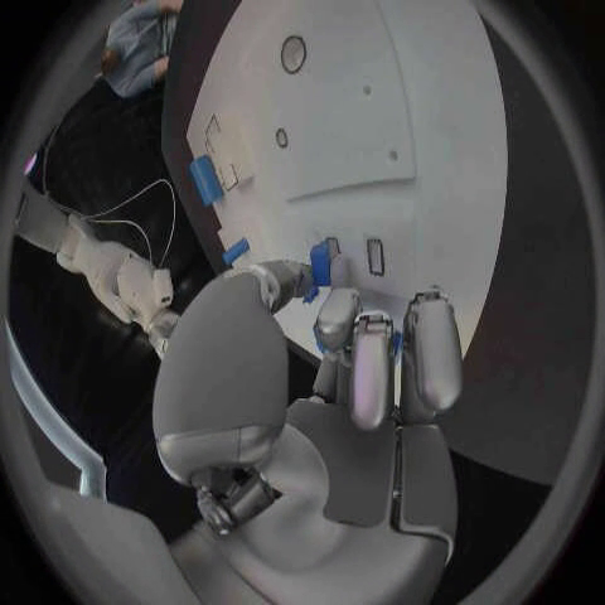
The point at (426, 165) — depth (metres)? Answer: 0.066
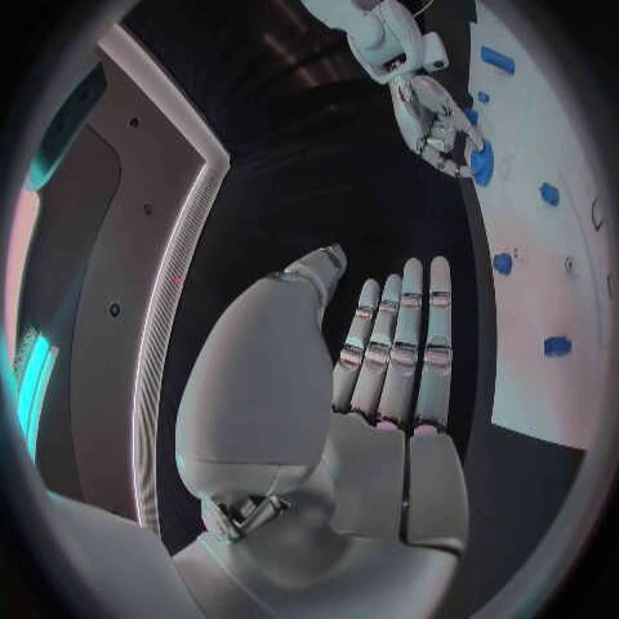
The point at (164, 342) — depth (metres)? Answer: 0.770
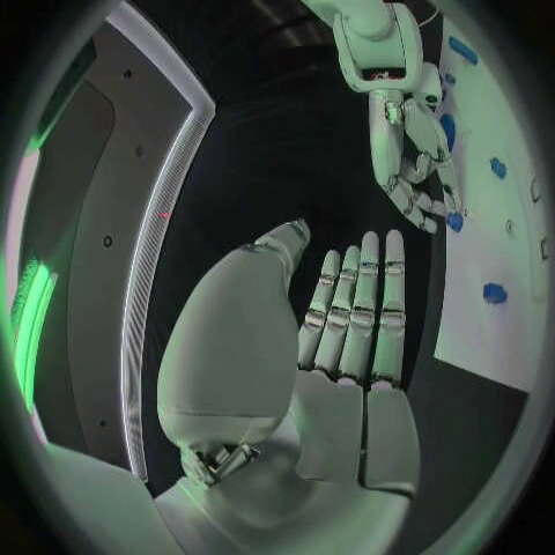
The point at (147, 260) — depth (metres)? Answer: 0.785
